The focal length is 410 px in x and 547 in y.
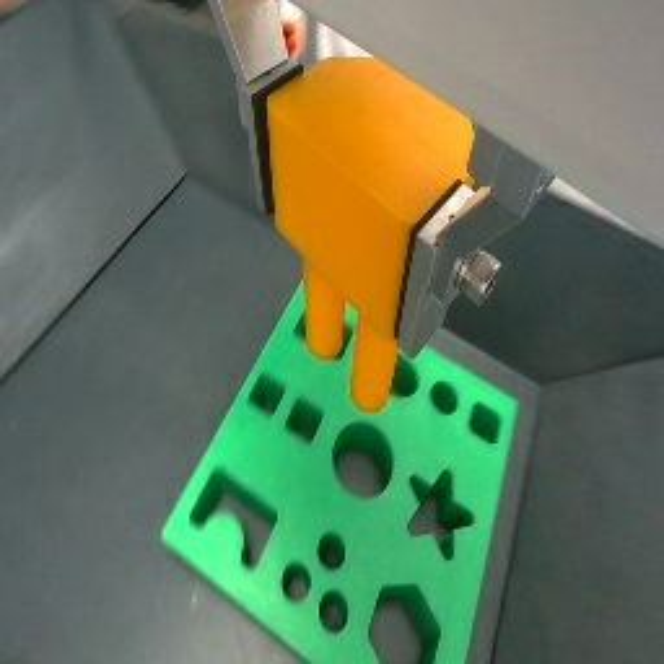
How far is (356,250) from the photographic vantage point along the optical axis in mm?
142

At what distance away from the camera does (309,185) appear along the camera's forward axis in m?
0.147

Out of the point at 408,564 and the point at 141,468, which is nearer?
the point at 408,564

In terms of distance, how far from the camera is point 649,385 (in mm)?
360

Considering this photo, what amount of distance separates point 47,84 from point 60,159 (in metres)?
0.065

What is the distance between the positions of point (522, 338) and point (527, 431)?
0.243 ft

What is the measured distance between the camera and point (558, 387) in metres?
0.430

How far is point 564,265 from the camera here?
37.4 cm

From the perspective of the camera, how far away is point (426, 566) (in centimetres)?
31.2

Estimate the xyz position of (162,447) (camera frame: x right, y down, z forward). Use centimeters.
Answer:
(-15.8, 8.4, 39.2)

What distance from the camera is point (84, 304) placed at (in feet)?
1.503

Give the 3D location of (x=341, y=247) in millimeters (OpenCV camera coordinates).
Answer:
(6, -23, 149)

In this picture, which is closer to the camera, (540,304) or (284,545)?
(284,545)

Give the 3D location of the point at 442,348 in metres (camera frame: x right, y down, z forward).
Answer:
(0.134, 0.014, 0.459)

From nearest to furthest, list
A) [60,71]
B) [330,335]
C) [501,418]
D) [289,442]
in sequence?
1. [330,335]
2. [289,442]
3. [501,418]
4. [60,71]

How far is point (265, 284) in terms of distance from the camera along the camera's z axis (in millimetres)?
487

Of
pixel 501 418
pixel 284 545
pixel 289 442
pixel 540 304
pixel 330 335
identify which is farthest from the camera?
pixel 540 304

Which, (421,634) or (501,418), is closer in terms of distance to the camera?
(421,634)

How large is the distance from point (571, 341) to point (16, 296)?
572 millimetres

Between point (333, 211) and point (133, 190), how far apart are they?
1.475 feet

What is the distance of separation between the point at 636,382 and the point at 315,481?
30.4cm

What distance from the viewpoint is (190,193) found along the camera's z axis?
21.57 inches
